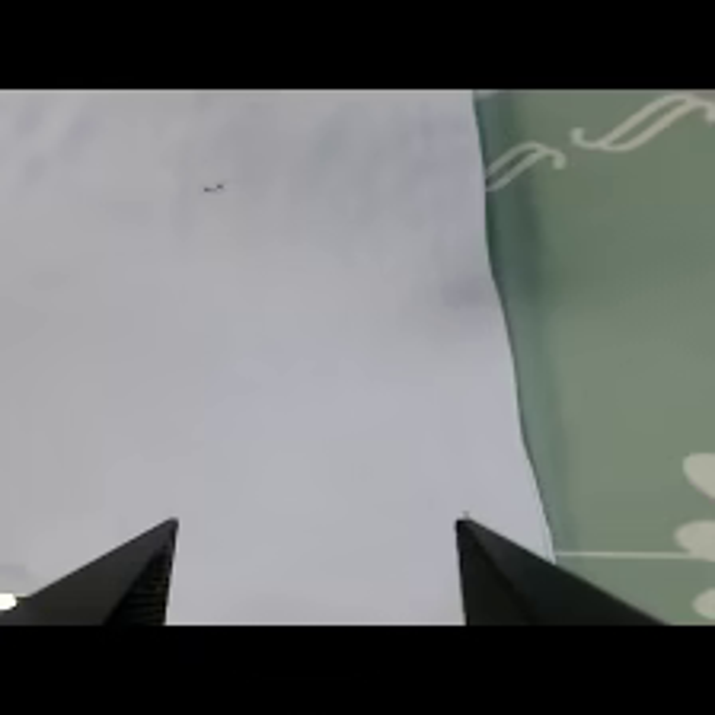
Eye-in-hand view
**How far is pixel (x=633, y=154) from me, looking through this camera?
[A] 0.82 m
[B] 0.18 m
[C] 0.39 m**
[B] 0.18 m

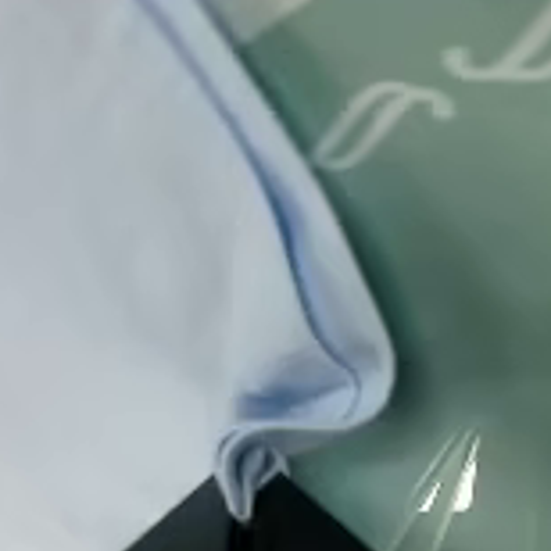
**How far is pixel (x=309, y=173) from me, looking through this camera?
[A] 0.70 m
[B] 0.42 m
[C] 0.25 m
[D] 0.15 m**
[D] 0.15 m

